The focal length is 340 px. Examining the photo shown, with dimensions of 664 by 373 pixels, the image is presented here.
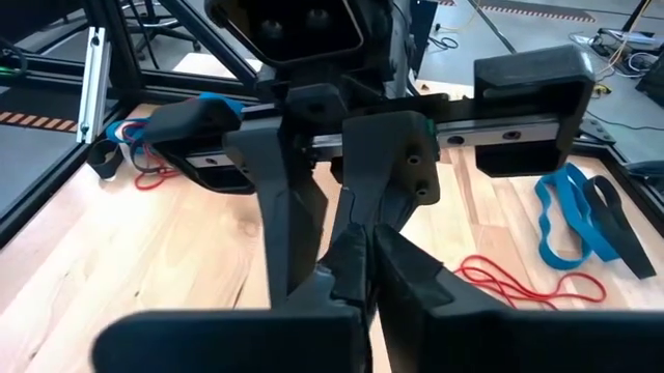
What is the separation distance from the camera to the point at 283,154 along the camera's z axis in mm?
135

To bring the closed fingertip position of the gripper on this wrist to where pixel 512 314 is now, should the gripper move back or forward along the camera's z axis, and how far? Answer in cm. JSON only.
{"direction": "back", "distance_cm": 7.3}

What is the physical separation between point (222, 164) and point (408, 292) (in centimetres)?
13.6

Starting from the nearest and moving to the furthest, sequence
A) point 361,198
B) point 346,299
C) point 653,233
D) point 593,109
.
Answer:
1. point 346,299
2. point 361,198
3. point 653,233
4. point 593,109

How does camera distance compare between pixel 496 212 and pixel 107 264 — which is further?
pixel 496 212

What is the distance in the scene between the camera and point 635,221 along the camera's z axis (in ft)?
1.382

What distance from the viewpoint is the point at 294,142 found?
0.148 metres

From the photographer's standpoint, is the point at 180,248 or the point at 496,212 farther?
the point at 496,212

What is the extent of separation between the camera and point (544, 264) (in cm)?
36.0

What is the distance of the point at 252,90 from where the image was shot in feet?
1.626

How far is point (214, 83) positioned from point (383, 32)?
45.3 centimetres

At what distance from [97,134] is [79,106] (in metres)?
0.084

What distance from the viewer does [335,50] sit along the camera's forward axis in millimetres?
134

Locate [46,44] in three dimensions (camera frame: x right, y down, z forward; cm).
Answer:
(-188.4, -93.0, 220.5)

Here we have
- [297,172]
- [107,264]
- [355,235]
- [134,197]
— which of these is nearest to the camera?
[355,235]

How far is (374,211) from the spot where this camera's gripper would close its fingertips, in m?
0.014

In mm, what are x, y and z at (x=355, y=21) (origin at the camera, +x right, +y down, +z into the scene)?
(9, -59, 121)

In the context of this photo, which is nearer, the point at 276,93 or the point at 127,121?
the point at 276,93

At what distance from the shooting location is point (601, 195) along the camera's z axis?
0.418 m

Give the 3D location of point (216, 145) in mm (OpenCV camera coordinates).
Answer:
(-58, -20, 169)

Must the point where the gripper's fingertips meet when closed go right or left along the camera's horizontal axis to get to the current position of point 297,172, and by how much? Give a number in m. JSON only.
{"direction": "left", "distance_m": 0.025}

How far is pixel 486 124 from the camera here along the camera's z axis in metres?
0.131

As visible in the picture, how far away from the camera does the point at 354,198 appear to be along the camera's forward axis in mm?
122

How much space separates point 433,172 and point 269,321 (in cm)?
11.3

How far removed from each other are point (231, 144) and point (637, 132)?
3101mm

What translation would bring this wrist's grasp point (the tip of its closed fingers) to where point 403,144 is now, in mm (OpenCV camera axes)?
(15, -33, 12)

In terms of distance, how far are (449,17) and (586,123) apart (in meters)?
3.704
